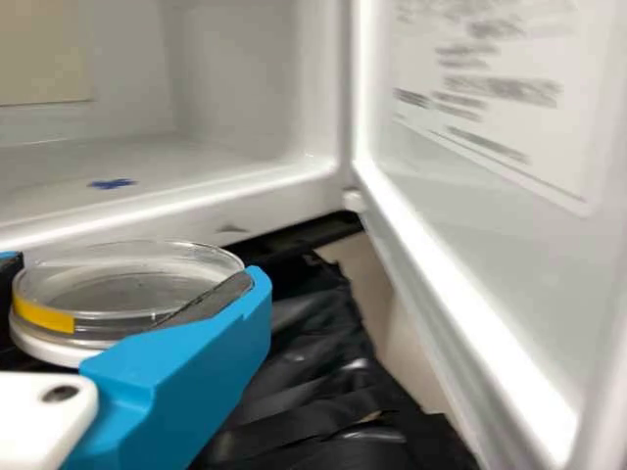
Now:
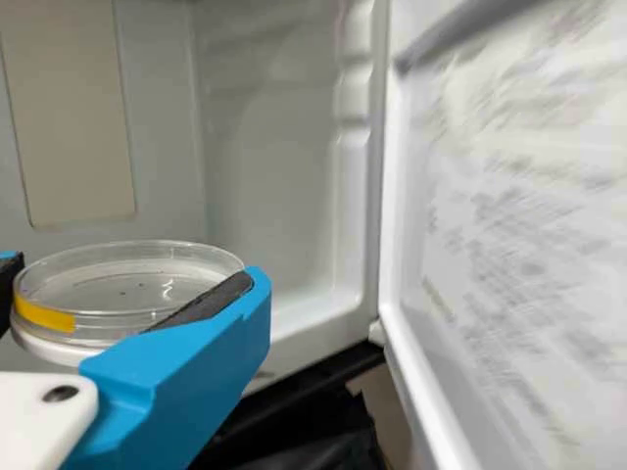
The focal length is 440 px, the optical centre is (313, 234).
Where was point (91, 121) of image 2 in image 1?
out of view
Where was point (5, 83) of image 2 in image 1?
out of view
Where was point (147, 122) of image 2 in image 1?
out of view
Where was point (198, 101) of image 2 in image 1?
out of view
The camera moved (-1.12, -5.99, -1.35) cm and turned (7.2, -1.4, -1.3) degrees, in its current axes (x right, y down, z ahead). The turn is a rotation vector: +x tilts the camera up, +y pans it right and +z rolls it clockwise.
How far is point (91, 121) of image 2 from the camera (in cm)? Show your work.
Same point in image 1: out of view, so can't triangulate
Depth ≈ 42.7 cm
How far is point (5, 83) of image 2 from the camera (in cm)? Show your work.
Same point in image 1: out of view, so can't triangulate
Depth ≈ 37.3 cm
